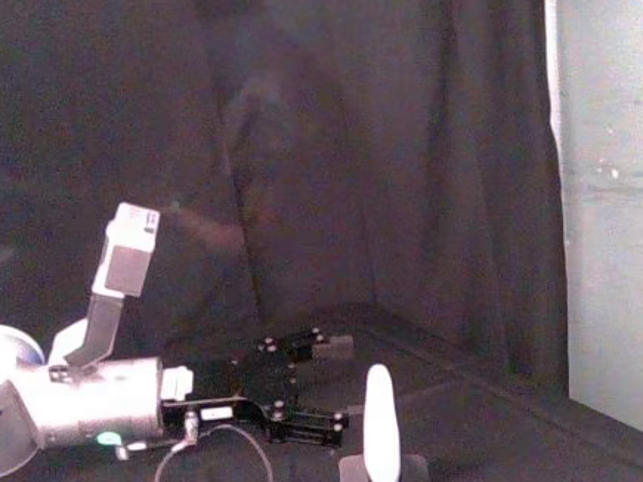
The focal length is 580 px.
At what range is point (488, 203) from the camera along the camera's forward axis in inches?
36.16

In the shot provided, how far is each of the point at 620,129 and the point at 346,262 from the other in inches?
17.51

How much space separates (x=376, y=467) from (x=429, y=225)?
2.602 feet

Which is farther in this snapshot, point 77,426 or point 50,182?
point 50,182

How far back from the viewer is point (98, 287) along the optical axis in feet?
1.168

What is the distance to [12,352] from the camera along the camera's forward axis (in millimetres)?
417

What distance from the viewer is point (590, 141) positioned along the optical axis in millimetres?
847

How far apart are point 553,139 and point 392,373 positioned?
1.497ft

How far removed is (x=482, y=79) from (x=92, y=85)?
552 mm

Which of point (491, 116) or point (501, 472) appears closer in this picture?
point (501, 472)

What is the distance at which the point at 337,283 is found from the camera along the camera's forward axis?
0.945 m

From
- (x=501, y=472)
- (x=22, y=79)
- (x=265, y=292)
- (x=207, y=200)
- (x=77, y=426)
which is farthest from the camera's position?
(x=265, y=292)

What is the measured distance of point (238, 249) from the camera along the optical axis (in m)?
0.885

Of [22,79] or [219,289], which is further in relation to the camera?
[219,289]

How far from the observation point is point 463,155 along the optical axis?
0.905 m

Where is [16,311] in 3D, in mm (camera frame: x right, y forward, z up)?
(-413, 799, -96)

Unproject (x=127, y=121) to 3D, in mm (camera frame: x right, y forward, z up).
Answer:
(-258, 791, 159)

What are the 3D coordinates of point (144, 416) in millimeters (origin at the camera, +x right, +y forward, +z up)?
(-125, 410, -123)

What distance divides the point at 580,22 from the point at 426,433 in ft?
2.070

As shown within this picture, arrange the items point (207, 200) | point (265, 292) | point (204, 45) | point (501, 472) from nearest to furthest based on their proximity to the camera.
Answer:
point (501, 472), point (204, 45), point (207, 200), point (265, 292)

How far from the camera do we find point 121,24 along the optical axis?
761 mm

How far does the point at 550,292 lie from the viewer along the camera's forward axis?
35.96 inches

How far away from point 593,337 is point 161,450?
68.1 centimetres
